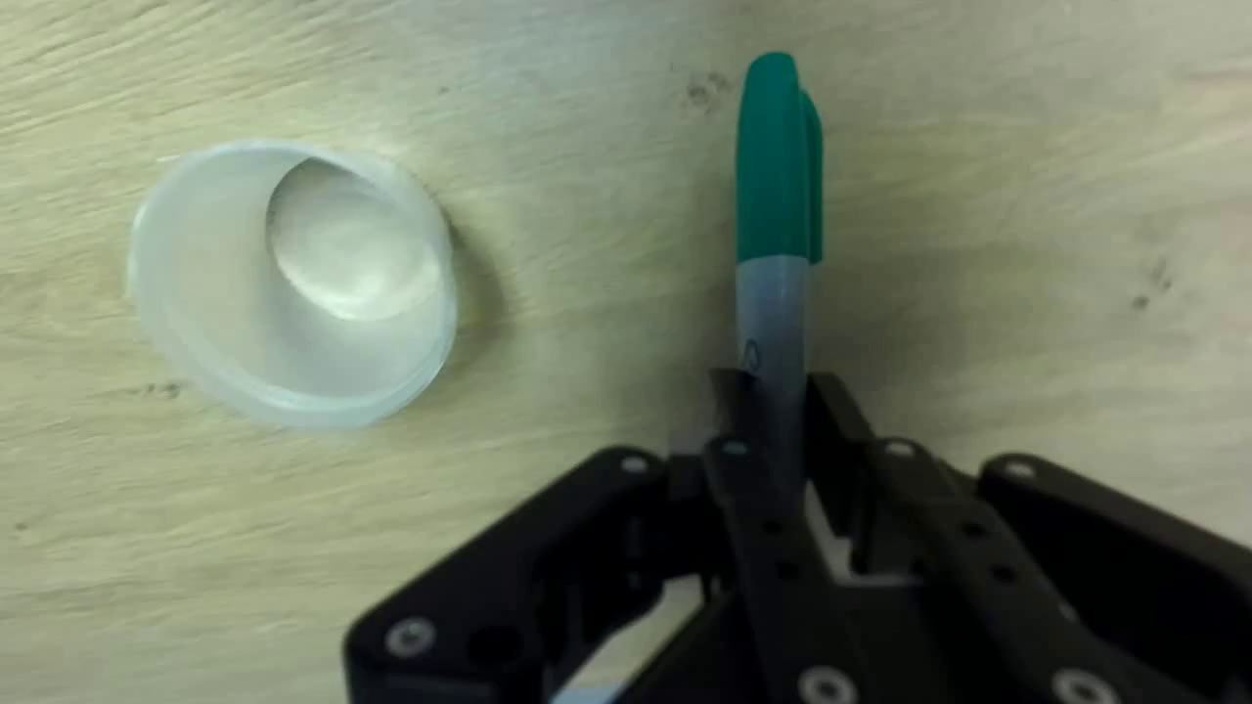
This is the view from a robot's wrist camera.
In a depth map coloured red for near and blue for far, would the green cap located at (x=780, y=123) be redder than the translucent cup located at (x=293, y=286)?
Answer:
yes
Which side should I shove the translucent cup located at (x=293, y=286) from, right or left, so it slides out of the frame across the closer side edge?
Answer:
right
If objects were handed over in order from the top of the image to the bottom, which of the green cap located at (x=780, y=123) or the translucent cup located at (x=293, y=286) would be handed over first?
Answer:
the green cap
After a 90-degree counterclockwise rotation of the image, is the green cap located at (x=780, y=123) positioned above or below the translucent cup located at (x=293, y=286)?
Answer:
above
